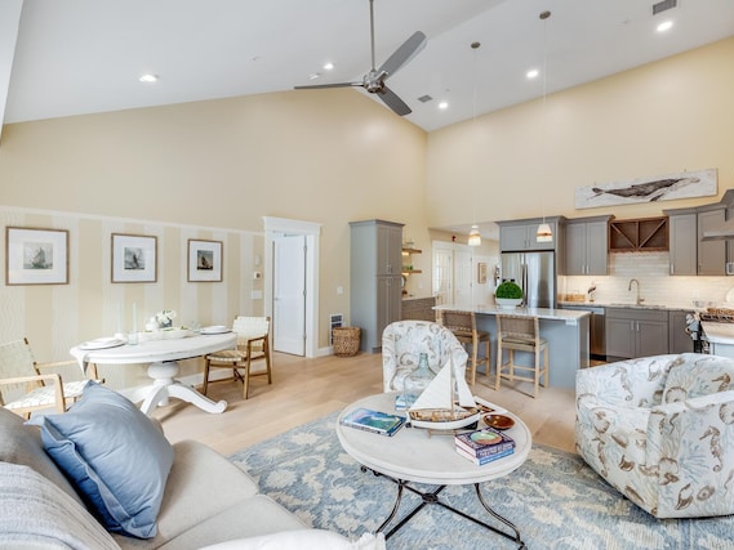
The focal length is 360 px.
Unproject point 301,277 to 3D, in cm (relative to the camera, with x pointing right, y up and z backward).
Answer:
(-106, -4, -586)

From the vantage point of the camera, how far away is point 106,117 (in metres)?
3.63

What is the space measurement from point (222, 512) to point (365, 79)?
130 inches

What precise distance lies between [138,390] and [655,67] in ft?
26.6

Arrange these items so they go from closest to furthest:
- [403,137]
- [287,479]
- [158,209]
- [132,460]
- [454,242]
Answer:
[132,460], [287,479], [158,209], [403,137], [454,242]

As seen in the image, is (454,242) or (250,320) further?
(454,242)

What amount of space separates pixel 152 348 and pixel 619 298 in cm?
655

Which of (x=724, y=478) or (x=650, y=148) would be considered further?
(x=650, y=148)

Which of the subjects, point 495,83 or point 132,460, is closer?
point 132,460

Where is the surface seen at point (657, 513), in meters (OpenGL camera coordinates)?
(1.55, -1.27, -1.92)

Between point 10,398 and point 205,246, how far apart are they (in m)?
2.21

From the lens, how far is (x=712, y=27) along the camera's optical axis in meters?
4.71

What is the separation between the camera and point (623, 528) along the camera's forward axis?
6.27ft

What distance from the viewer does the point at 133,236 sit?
3.85 meters

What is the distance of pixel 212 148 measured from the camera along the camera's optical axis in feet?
14.8

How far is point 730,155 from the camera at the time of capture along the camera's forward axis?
194 inches

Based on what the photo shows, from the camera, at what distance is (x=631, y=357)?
530 cm

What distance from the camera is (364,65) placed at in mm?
4707

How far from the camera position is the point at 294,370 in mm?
5052

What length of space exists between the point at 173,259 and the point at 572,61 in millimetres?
6277

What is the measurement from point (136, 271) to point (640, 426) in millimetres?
4587

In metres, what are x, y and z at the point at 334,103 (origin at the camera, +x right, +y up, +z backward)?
(-0.54, 2.89, -6.10)

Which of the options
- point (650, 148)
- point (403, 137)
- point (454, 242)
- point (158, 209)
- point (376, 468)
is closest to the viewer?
point (376, 468)
